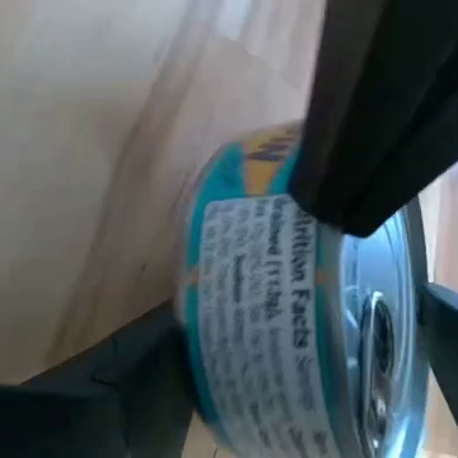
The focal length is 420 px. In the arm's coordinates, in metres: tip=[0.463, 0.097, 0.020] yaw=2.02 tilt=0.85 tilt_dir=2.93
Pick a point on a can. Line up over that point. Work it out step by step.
Can: pixel (286, 317)
Where the gripper would land: (322, 300)
Gap right in the image ≈ -0.030 m
Gap up in the image ≈ -0.008 m
Image right, in the arm's axes = (cos(yaw), sin(yaw)) = (cos(2.02), sin(2.02)) = (-0.434, 0.901)
Image up, in the arm's axes = (-sin(yaw), cos(yaw)) = (-0.901, -0.434)
Move = gap right × image right + gap up × image up = -0.030 × (-0.434, 0.901) + (-0.008) × (-0.901, -0.434) = (0.020, -0.024) m
Target = tip + move = (0.463, 0.097) + (0.020, -0.024) = (0.483, 0.073) m
Length of the move = √(0.020² + (-0.024)²) = 0.031 m
Lined up to begin with (within 0.02 m)? 0.031 ≥ 0.02, so no
